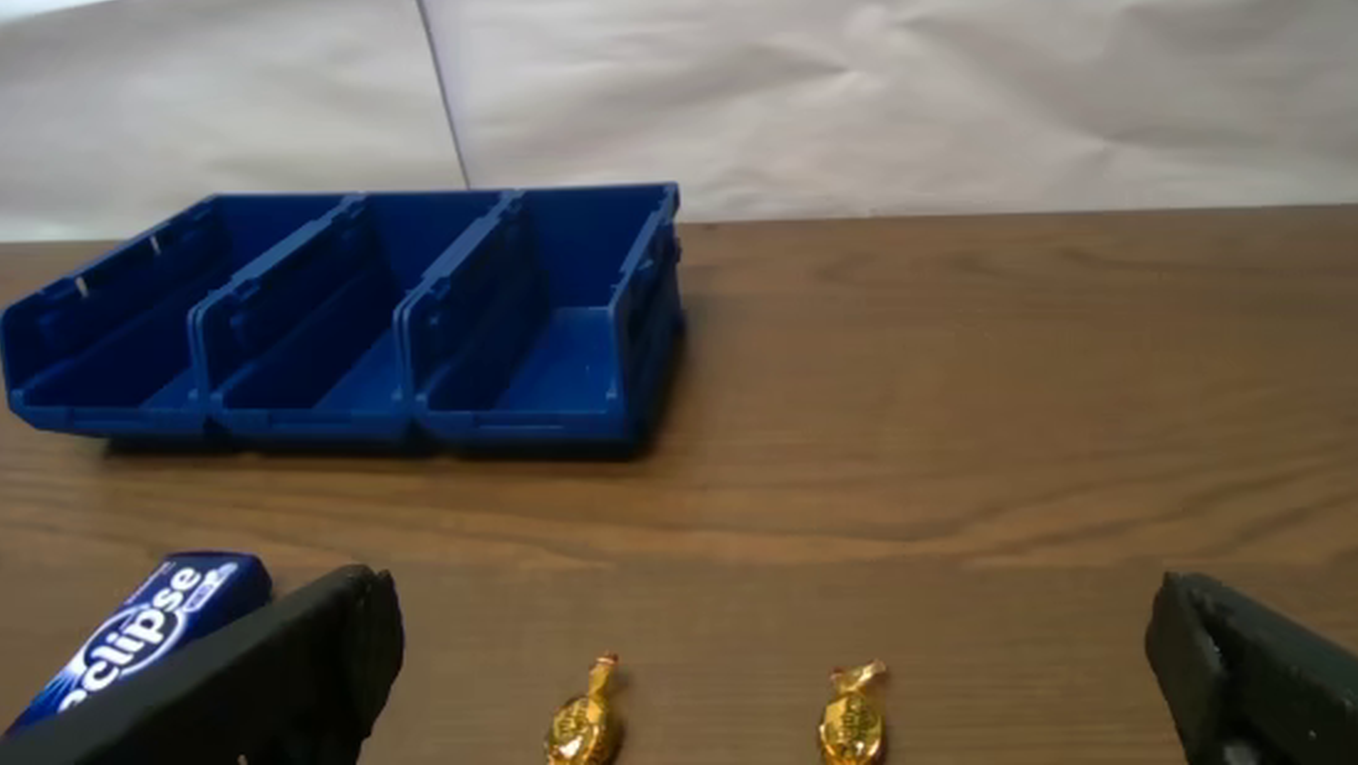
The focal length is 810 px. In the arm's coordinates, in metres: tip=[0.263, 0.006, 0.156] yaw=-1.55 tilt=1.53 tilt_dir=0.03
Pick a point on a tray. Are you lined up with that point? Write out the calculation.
Tray: pixel (364, 357)
Where the gripper would land if lowered straight down: below the image
Error right in the image ~ -0.260 m
Error up in the image ~ 0.317 m
Image right, in the arm's axes = (cos(yaw), sin(yaw)) = (cos(-1.55), sin(-1.55)) = (0.021, -1.000)
Image up, in the arm's axes = (-sin(yaw), cos(yaw)) = (1.000, 0.021)
Move = error right * image right + error up * image up = -0.260 * (0.021, -1.000) + 0.317 * (1.000, 0.021) = (0.312, 0.267) m
Goal = tip + move = (0.263, 0.006) + (0.312, 0.267) = (0.575, 0.273) m
Distance to move = sqrt(0.312**2 + 0.267**2) = 0.411 m
Lined up (within 0.02 m)? 0.411 >= 0.02, so no
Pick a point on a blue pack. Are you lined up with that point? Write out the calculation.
Blue pack: pixel (132, 637)
Where the gripper would land if lowered straight down: below the image
Error right in the image ~ -0.234 m
Error up in the image ~ 0.106 m
Image right, in the arm's axes = (cos(yaw), sin(yaw)) = (cos(-1.55), sin(-1.55)) = (0.021, -1.000)
Image up, in the arm's axes = (-sin(yaw), cos(yaw)) = (1.000, 0.021)
Move = error right * image right + error up * image up = -0.234 * (0.021, -1.000) + 0.106 * (1.000, 0.021) = (0.101, 0.236) m
Goal = tip + move = (0.263, 0.006) + (0.101, 0.236) = (0.364, 0.242) m
Distance to move = sqrt(0.101**2 + 0.236**2) = 0.257 m
Lined up (within 0.02 m)? 0.257 >= 0.02, so no
